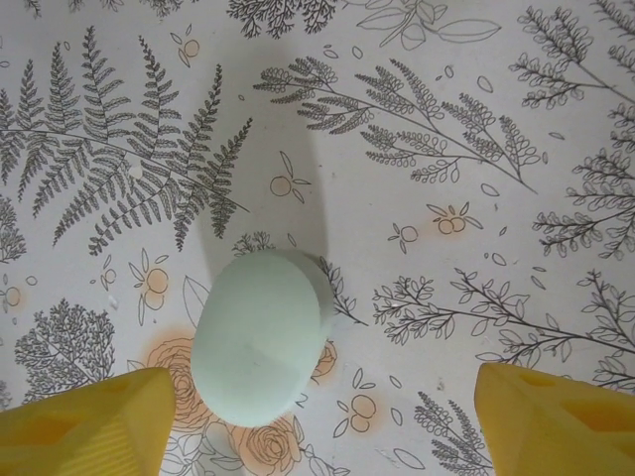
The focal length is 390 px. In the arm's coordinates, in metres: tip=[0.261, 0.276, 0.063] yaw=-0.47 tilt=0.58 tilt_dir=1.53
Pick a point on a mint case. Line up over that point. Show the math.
Mint case: pixel (260, 338)
Going straight down, the gripper lands at: (359, 346)
Offset right in the image ≈ -0.024 m
Offset up in the image ≈ 0.008 m
Image right, in the arm's axes = (cos(yaw), sin(yaw)) = (cos(-0.47), sin(-0.47)) = (0.892, -0.453)
Image up, in the arm's axes = (-sin(yaw), cos(yaw)) = (0.453, 0.892)
Move = offset right * image right + offset up * image up = -0.024 * (0.892, -0.453) + 0.008 * (0.453, 0.892) = (-0.018, 0.018) m
Goal = tip + move = (0.261, 0.276) + (-0.018, 0.018) = (0.243, 0.294) m
Length of the move = sqrt((-0.018)^2 + 0.018^2) = 0.025 m
Lined up to begin with (within 0.02 m)? 0.025 >= 0.02, so no
